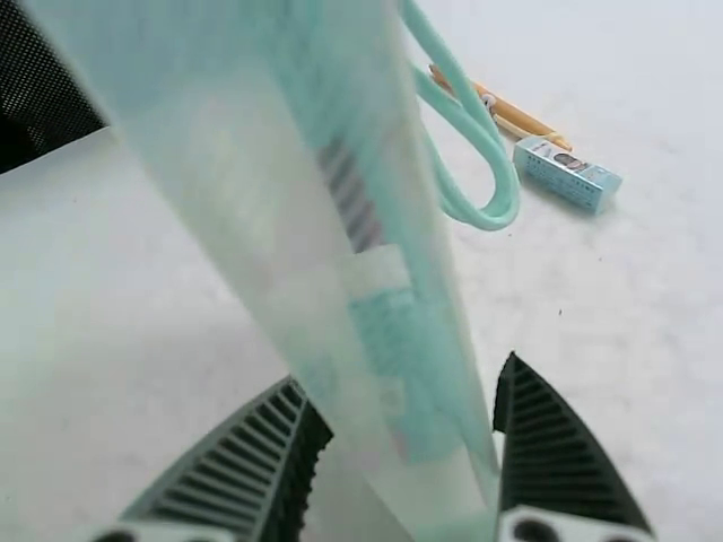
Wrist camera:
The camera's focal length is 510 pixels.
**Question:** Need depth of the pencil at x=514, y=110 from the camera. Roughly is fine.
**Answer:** 28 cm

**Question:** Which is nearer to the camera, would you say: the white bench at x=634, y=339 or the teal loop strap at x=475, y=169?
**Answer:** the white bench

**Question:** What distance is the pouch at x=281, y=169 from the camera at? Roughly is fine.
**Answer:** 7 cm

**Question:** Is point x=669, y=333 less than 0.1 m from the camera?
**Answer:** no

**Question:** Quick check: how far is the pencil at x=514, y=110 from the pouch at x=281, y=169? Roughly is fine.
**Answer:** 24 cm

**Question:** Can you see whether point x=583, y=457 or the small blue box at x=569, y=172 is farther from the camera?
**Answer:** the small blue box at x=569, y=172

